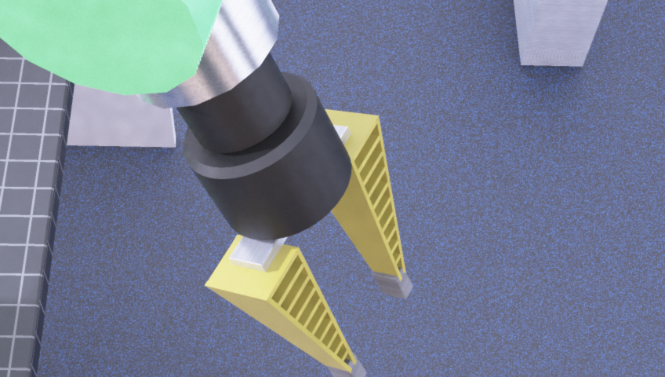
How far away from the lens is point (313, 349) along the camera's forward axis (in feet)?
2.00

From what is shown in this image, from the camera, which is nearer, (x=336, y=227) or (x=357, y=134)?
(x=357, y=134)

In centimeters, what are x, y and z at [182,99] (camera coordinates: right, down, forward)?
(-6.3, -3.7, 48.6)

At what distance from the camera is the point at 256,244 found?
560 millimetres

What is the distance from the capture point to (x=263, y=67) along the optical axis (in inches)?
20.04

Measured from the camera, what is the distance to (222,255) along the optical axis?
1882mm

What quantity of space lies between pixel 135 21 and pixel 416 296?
1462 millimetres

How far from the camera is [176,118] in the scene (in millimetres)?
2014

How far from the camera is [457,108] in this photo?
205.3 cm

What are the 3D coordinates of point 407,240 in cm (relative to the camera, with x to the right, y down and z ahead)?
(12.3, 8.6, 191.2)

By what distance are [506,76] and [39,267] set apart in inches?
51.27

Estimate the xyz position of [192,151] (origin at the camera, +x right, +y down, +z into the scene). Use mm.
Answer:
(-65, -17, 540)

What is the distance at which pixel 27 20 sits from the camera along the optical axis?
1.475 feet

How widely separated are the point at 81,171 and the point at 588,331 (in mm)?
874

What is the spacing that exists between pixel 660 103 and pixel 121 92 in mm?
1743

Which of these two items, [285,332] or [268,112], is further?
[285,332]

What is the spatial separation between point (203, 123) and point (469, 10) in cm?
171.1

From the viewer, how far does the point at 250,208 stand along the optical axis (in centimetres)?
53.7

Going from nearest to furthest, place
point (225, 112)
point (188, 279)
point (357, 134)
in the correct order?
point (225, 112)
point (357, 134)
point (188, 279)

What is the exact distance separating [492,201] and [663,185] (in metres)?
0.30

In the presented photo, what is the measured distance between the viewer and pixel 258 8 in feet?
1.59

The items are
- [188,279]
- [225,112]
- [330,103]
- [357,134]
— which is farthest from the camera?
[330,103]
